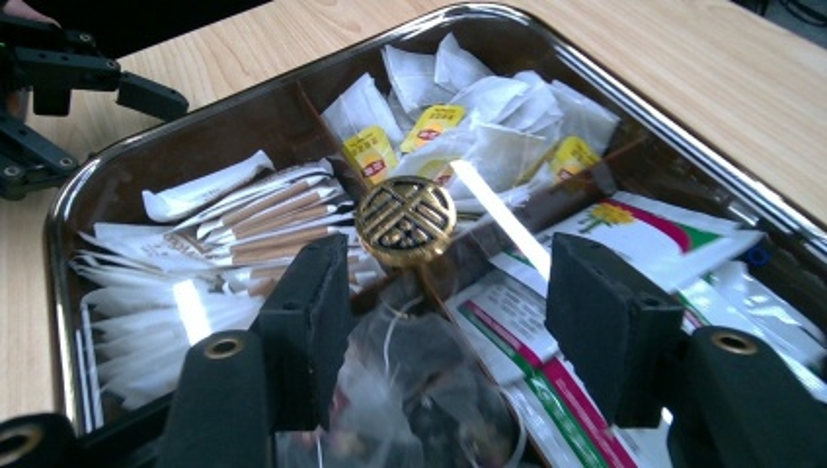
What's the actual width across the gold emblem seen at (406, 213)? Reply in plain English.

Approximately 31 mm.

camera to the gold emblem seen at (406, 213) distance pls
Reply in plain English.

It's 137 mm away.

